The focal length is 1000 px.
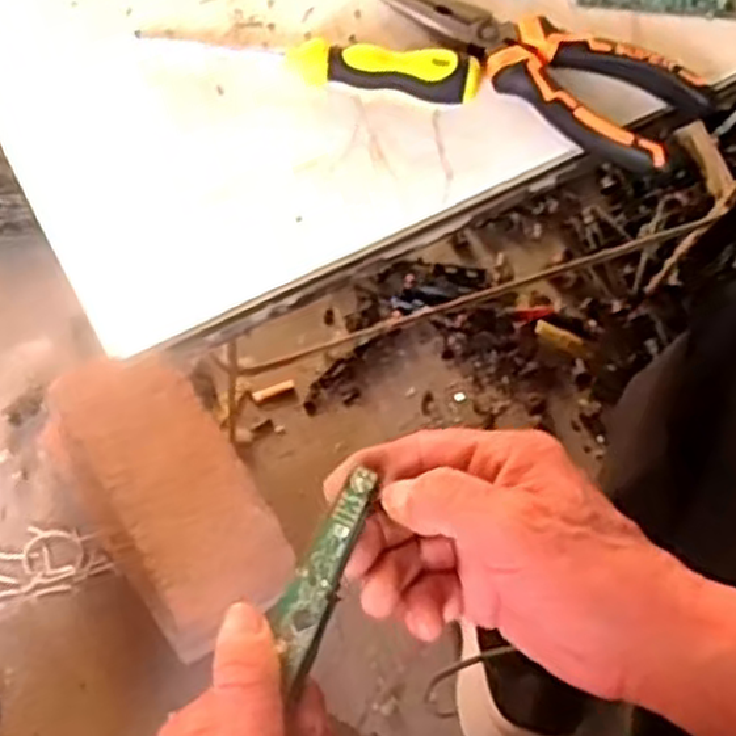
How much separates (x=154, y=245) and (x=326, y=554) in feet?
0.47

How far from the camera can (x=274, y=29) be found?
0.45 meters

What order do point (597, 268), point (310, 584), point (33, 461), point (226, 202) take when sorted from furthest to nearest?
point (597, 268), point (33, 461), point (226, 202), point (310, 584)

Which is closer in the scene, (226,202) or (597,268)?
(226,202)

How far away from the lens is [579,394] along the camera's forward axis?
87.9 centimetres

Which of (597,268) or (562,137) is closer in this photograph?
(562,137)

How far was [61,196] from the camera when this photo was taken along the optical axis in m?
0.41

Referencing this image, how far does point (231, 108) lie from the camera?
436 millimetres

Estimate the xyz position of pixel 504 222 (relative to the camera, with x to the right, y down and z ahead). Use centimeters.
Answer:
(12.3, -13.3, 92.7)

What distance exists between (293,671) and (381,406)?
511 mm

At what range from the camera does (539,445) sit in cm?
37.4

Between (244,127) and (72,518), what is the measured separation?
460 millimetres

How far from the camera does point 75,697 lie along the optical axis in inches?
28.93

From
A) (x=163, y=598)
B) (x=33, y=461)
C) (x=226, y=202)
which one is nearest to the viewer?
(x=226, y=202)

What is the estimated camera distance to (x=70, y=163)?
413 millimetres

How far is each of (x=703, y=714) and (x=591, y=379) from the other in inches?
21.80

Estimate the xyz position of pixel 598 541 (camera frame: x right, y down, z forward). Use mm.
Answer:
(77, 58, 344)

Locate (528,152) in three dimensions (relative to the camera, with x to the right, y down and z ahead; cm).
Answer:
(7.0, -9.5, 44.9)

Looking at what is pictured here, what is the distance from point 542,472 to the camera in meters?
0.37

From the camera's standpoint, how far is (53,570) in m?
0.78

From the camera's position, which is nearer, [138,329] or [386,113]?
[138,329]

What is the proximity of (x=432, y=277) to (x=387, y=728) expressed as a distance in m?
0.38

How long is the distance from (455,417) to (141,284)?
510mm
